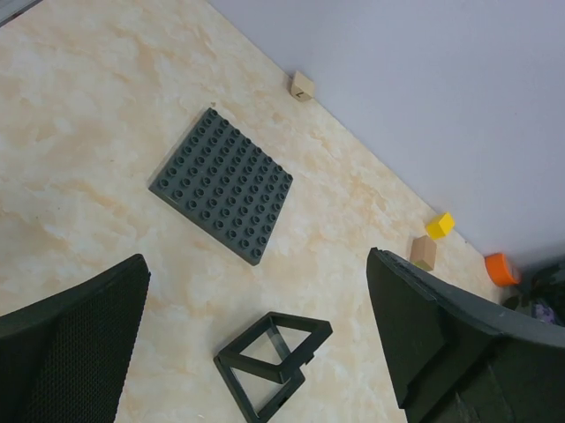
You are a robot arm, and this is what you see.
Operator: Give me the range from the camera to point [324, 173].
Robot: 20.3in.
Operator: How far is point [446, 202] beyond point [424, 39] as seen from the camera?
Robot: 7.4in.
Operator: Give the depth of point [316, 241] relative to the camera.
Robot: 18.0in.
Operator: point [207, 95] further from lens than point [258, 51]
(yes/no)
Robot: No.
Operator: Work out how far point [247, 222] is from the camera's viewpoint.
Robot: 15.4in.
